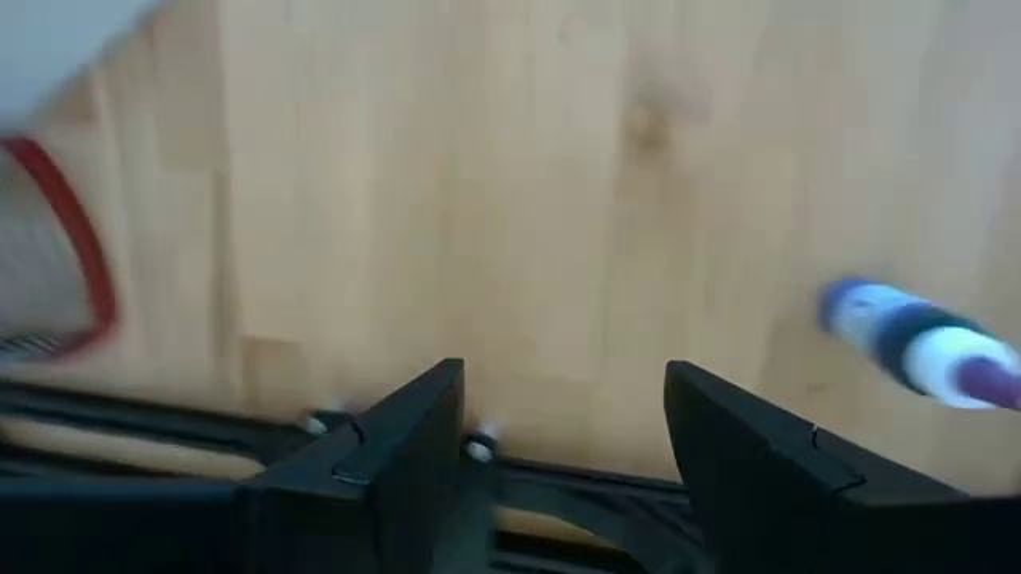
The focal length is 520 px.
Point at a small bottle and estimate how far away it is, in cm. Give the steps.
Location: (945, 357)
Edges: (904, 384), (941, 308)
Apparent span = √((941 - 904)² + (384 - 308)²) = 85 px
Actual span ≈ 3.3 cm
Depth = focal length · actual span / apparent span = 520 · 3.3 / 85 = 20.2 cm
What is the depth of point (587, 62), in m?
0.271
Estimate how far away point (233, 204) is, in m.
0.324
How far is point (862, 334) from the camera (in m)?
0.235
